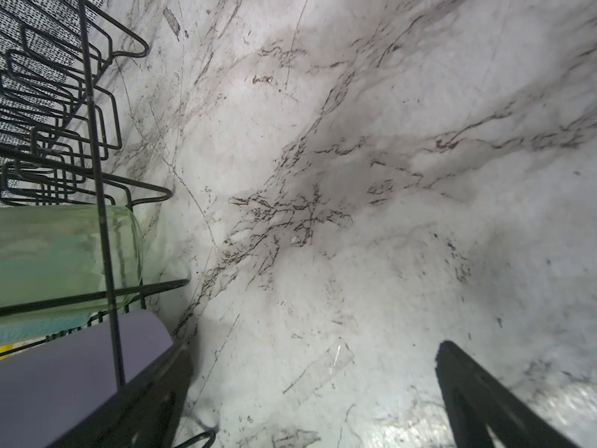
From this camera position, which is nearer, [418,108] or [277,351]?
[418,108]

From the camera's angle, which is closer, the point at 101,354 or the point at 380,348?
the point at 380,348

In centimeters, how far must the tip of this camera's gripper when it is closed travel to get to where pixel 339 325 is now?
5.4

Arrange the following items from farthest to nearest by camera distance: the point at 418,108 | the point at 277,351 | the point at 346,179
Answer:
the point at 277,351, the point at 346,179, the point at 418,108

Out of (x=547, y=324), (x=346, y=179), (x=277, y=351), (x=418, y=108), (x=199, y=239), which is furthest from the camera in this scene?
(x=199, y=239)

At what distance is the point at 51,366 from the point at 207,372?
0.308 feet

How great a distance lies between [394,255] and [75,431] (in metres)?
0.126

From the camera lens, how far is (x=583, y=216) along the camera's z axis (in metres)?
0.090

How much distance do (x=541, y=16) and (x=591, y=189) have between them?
0.070 metres

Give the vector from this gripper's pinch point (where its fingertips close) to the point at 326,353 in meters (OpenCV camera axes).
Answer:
(0.013, 0.024, 0.054)

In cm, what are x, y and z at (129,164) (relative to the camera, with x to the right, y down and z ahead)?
(-18.1, -6.0, 27.8)

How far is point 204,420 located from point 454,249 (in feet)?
0.719

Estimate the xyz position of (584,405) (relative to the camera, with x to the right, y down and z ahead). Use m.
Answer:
(0.108, 0.064, 0.091)

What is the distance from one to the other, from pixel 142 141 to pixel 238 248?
169mm

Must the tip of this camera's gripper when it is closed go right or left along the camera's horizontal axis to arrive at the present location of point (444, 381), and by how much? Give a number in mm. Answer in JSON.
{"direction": "right", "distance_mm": 49}

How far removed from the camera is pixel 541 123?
97 mm

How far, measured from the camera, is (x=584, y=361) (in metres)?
0.091

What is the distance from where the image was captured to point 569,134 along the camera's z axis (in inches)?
3.63

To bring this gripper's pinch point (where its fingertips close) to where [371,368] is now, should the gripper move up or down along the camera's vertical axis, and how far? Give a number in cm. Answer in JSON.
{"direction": "down", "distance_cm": 2.5}

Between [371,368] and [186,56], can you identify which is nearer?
[371,368]

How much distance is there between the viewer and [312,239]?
0.155 m

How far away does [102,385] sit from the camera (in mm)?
153

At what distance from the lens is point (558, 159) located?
3.70 inches

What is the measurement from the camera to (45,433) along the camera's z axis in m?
0.129

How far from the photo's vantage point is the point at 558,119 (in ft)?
0.308

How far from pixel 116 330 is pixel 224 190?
105 millimetres

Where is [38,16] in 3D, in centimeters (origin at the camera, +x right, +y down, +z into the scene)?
(-35.4, -26.7, 35.2)
